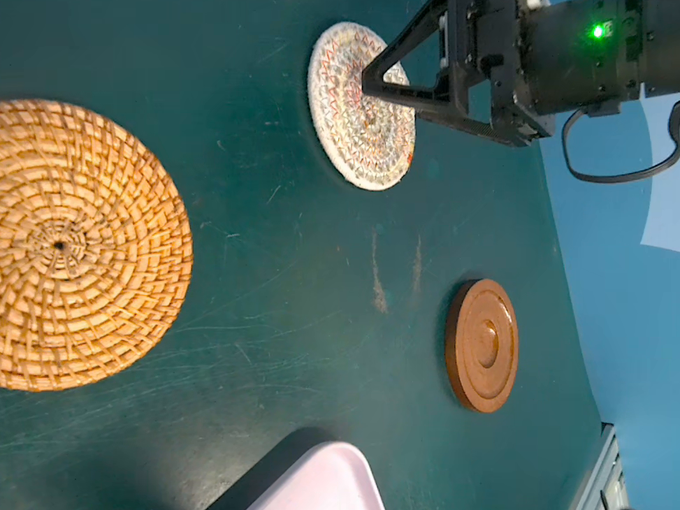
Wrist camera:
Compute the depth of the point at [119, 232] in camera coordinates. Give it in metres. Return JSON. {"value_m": 0.208}
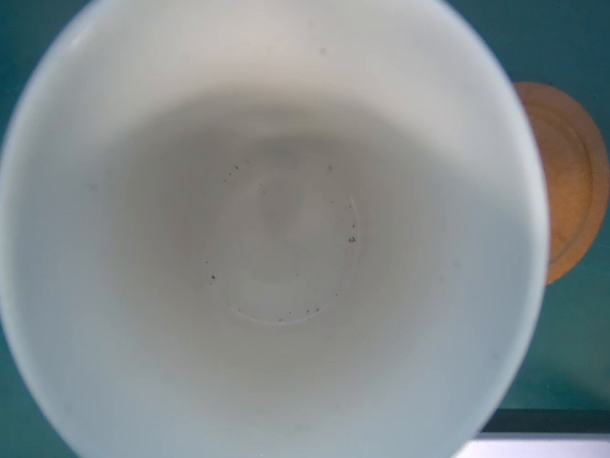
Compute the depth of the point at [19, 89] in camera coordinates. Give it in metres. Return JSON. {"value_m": 0.170}
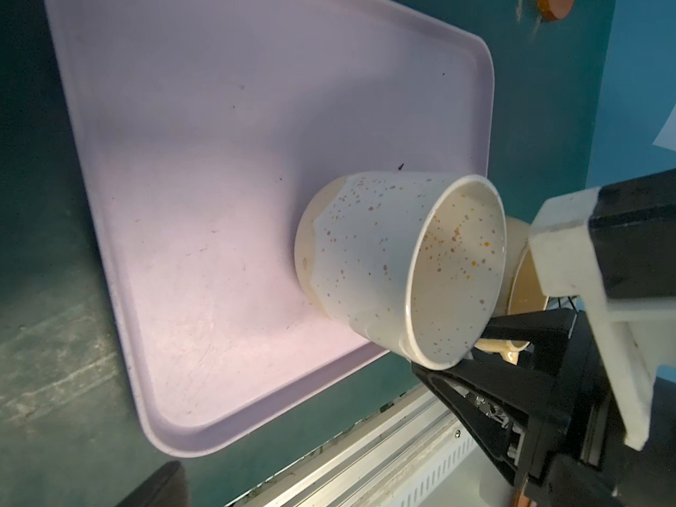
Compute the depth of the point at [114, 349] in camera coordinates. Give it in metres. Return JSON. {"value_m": 0.164}
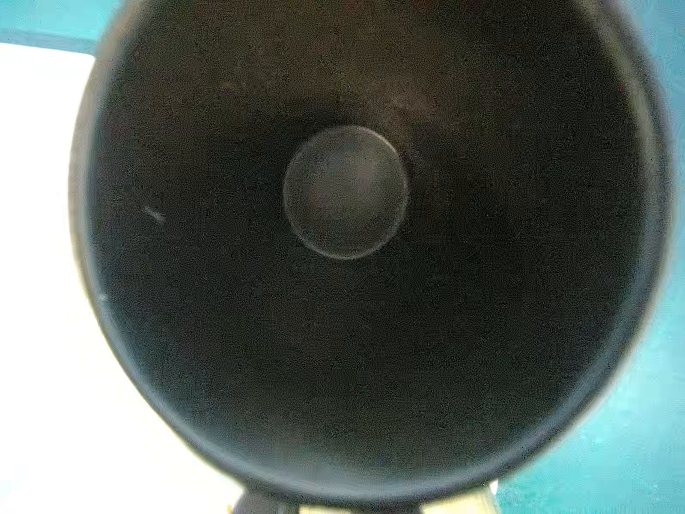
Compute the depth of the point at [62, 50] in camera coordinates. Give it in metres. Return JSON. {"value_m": 0.121}
